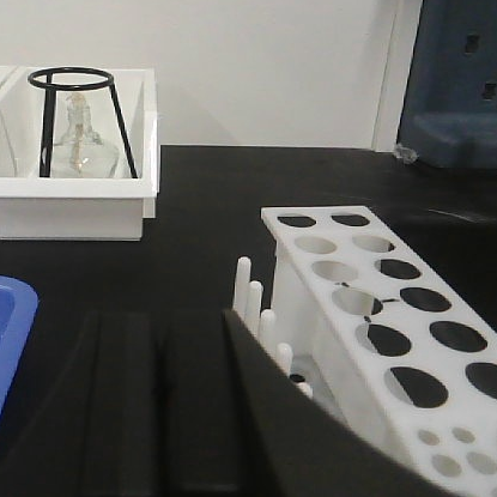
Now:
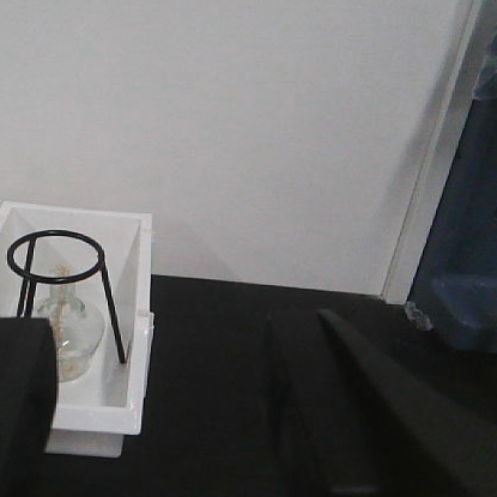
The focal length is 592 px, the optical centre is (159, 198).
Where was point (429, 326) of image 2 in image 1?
[414, 157]
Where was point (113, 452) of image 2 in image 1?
[134, 233]
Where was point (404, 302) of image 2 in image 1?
[392, 149]
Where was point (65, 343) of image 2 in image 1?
[84, 160]
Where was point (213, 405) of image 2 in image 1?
[221, 211]
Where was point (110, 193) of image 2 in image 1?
[115, 65]
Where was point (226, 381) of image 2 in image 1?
[231, 198]
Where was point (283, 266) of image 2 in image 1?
[278, 126]
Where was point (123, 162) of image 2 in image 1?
[124, 32]
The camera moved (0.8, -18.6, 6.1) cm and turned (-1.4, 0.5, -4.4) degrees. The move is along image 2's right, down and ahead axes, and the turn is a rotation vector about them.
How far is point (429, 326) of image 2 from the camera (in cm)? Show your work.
Same point in image 1: (414, 157)
Lens distortion: small
Without the rotation = (414, 157) rotated by (1.4, -0.5, 4.4) degrees = (411, 162)
Disparity in y = 162 - 326 = -164 px
Pixels from centre = 162 - 198 = -36 px
Depth = (focal length * move down - pixels from centre * move ahead) / disparity = (592 * (-18.6) - (-36) * 6.1) / (-164) = (-11011.2 - (-219.6)) / (-164) = -10791.6 / (-164) = 65.8 cm
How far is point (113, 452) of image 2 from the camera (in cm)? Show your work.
Same point in image 1: (134, 233)
Lens distortion: small
Without the rotation = (134, 233) rotated by (1.4, -0.5, 4.4) degrees = (127, 216)
Disparity in y = 216 - 452 = -236 px
Pixels from centre = 216 - 198 = 18 px
Depth = (focal length * move down - pixels from centre * move ahead) / disparity = (592 * (-18.6) - 18 * 6.1) / (-236) = (-11011.2 - 109.8) / (-236) = -11121 / (-236) = 47.1 cm
